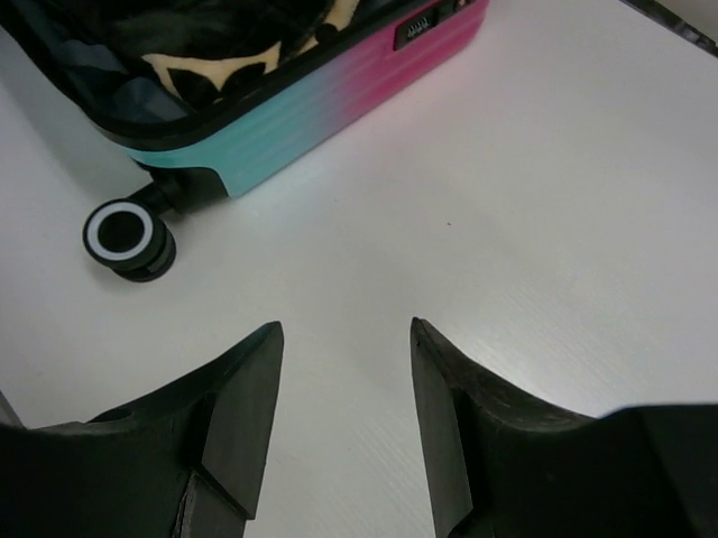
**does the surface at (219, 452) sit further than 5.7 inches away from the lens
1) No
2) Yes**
1) No

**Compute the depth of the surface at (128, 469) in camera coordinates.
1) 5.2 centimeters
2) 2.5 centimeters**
1) 5.2 centimeters

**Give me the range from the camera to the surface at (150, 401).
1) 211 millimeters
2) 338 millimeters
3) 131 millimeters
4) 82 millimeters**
4) 82 millimeters

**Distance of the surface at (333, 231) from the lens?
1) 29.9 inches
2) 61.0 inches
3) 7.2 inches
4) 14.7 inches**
4) 14.7 inches

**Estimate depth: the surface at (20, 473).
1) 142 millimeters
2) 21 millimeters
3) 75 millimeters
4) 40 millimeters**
4) 40 millimeters

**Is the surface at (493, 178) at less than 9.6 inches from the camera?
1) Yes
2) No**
2) No

